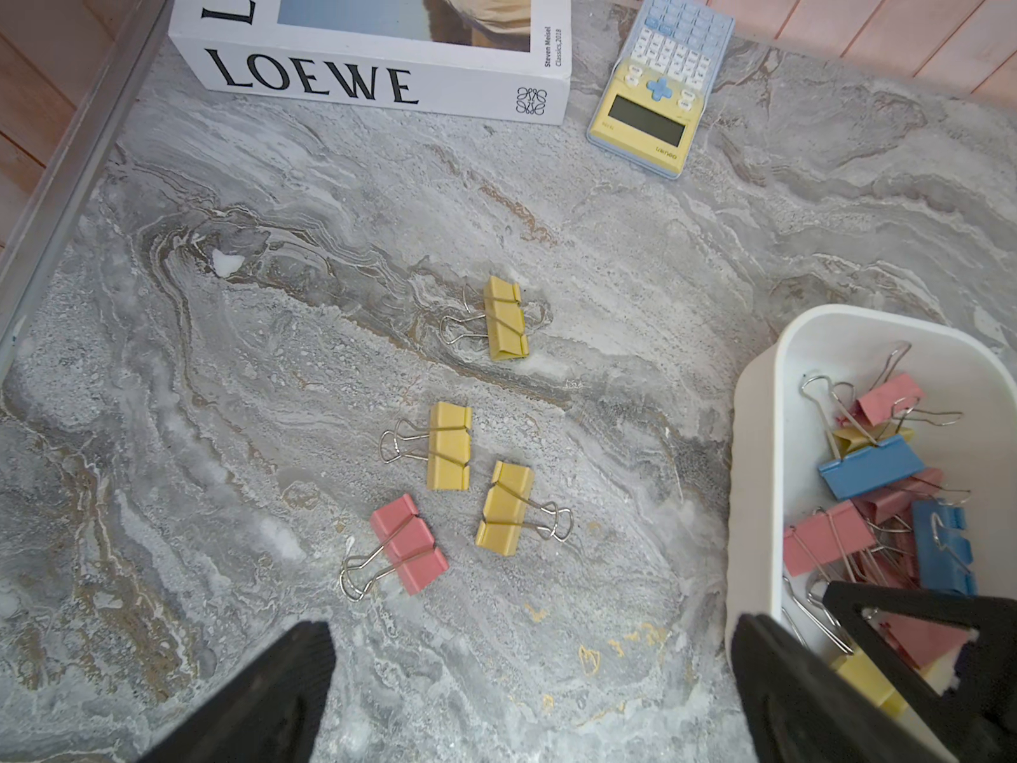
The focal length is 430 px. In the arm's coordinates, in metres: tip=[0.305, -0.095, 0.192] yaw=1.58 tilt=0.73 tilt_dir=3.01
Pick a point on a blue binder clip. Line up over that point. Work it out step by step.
Blue binder clip: pixel (939, 522)
Where the gripper would land: (500, 555)
Offset right in the picture ≈ 0.270 m
Offset up in the picture ≈ 0.015 m
Picture right, in the arm's axes = (cos(yaw), sin(yaw)) = (cos(1.58), sin(1.58)) = (-0.009, 1.000)
Picture up, in the arm's axes = (-sin(yaw), cos(yaw)) = (-1.000, -0.009)
Move = offset right × picture right + offset up × picture up = 0.270 × (-0.009, 1.000) + 0.015 × (-1.000, -0.009) = (-0.017, 0.270) m
Goal = tip + move = (0.305, -0.095) + (-0.017, 0.270) = (0.288, 0.175) m
Length of the move = √((-0.017)² + 0.270²) = 0.271 m
Lined up before moving (within 0.02 m)? 0.271 ≥ 0.02, so no
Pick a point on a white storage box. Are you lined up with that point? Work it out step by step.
White storage box: pixel (837, 340)
Where the gripper would land: (500, 555)
Offset right in the picture ≈ 0.221 m
Offset up in the picture ≈ 0.124 m
Picture right, in the arm's axes = (cos(yaw), sin(yaw)) = (cos(1.58), sin(1.58)) = (-0.009, 1.000)
Picture up, in the arm's axes = (-sin(yaw), cos(yaw)) = (-1.000, -0.009)
Move = offset right × picture right + offset up × picture up = 0.221 × (-0.009, 1.000) + 0.124 × (-1.000, -0.009) = (-0.126, 0.220) m
Goal = tip + move = (0.305, -0.095) + (-0.126, 0.220) = (0.179, 0.125) m
Length of the move = √((-0.126)² + 0.220²) = 0.254 m
Lined up (within 0.02 m)? 0.254 ≥ 0.02, so no
